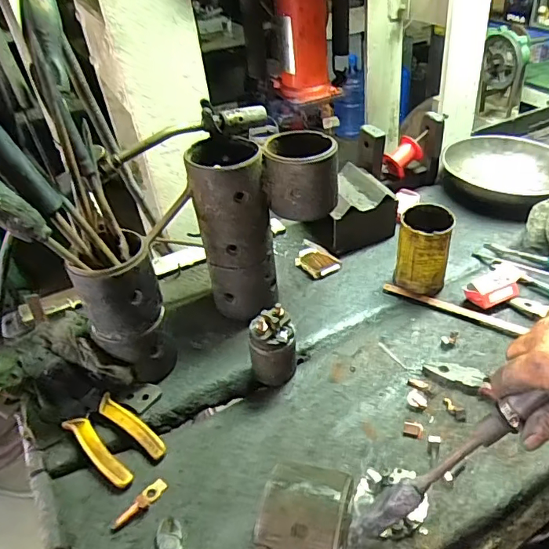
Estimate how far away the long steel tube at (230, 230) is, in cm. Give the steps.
Endpoints: (219, 138), (249, 321)
True size ≈ 23.9 cm
Size in pixels = √((249 - 219)² + (321 - 138)²) = 185 px
Focal length ≈ 490 px
Distance from the camera = focal length · true size / size in pixels = 490 · 23.9 / 185 = 63.3 cm
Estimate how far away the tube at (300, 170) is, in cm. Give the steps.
Endpoints: (301, 130), (301, 222)
True size ≈ 11.3 cm
Size in pixels = 222 - 130 = 92 px
Distance from the camera = focal length · true size / size in pixels = 490 · 11.3 / 92 = 60.2 cm
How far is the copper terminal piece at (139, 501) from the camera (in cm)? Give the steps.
Endpoints: (114, 530), (164, 480)
True size ≈ 6.9 cm
Size in pixels = √((164 - 114)² + (530 - 480)²) = 71 px
Distance from the camera = focal length · true size / size in pixels = 490 · 6.9 / 71 = 47.6 cm
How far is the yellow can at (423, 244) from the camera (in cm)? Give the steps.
Endpoints: (430, 203), (414, 293)
True size ≈ 13.1 cm
Size in pixels = √((430 - 414)² + (293 - 203)²) = 91 px
Distance from the camera = focal length · true size / size in pixels = 490 · 13.1 / 91 = 70.5 cm
